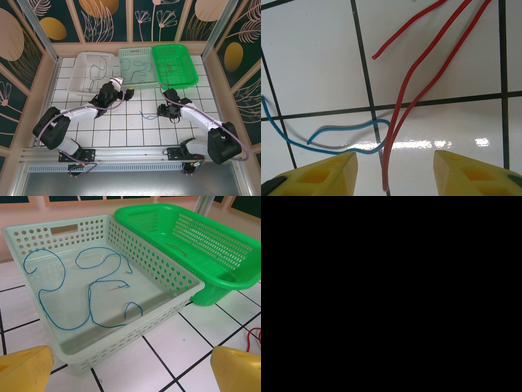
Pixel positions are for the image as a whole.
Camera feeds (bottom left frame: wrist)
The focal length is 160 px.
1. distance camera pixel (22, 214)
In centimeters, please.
36.5 cm
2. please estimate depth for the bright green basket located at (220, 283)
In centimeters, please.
26.1 cm
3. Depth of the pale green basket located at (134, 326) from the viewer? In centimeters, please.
20.0 cm
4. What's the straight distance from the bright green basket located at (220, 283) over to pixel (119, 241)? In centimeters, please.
27.9 cm
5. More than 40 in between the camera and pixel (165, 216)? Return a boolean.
false
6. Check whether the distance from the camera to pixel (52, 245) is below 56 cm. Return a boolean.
true
